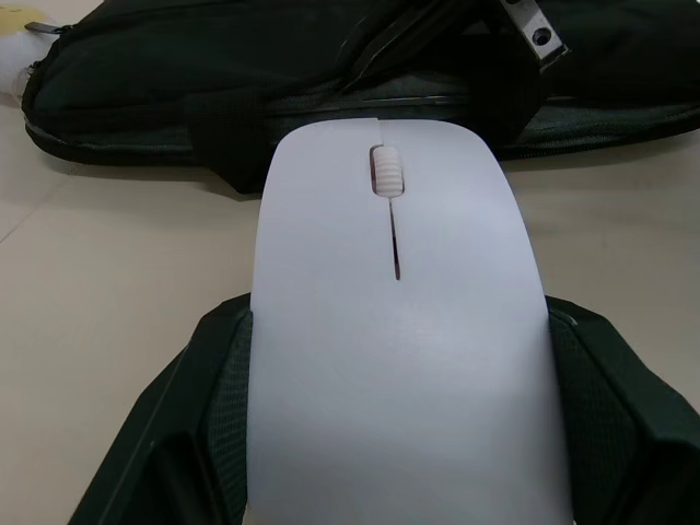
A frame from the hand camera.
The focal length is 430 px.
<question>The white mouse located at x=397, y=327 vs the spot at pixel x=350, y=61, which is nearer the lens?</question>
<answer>The white mouse located at x=397, y=327</answer>
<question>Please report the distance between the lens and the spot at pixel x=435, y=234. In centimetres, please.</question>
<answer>About 8.9 cm</answer>
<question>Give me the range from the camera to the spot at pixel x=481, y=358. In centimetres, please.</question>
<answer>About 7.6 cm</answer>
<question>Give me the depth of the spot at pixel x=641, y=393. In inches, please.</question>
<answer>About 2.4 in</answer>
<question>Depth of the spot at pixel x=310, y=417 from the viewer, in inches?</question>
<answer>About 2.8 in</answer>
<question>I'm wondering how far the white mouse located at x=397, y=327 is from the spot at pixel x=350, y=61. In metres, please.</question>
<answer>About 0.137 m</answer>
